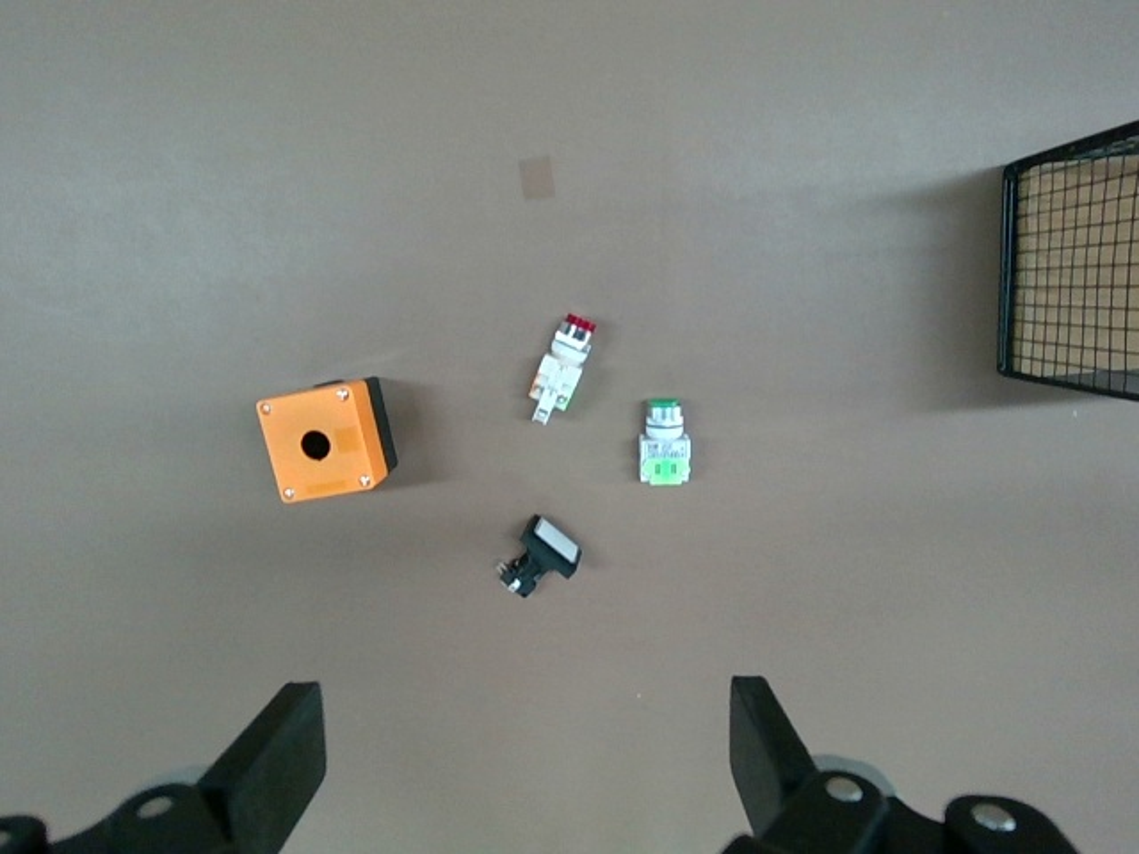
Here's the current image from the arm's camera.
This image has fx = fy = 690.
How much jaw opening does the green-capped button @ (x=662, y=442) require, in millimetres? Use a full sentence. The width across the green-capped button @ (x=662, y=442) works out to 39 millimetres.
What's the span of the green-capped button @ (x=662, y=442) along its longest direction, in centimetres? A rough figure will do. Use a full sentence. At full length, the green-capped button @ (x=662, y=442) measures close to 7 centimetres.
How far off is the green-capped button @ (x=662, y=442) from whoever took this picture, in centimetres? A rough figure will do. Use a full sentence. The estimated depth of the green-capped button @ (x=662, y=442) from the camera is 53 centimetres.
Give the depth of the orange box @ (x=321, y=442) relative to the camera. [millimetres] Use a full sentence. The camera sees the orange box @ (x=321, y=442) at a depth of 503 millimetres.
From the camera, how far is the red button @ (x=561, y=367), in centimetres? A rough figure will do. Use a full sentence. Measured from the camera, the red button @ (x=561, y=367) is 51 centimetres away.
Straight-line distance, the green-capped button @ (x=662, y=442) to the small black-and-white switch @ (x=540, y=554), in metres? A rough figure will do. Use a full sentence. Taking depth into account, the green-capped button @ (x=662, y=442) and the small black-and-white switch @ (x=540, y=554) are 0.13 metres apart.
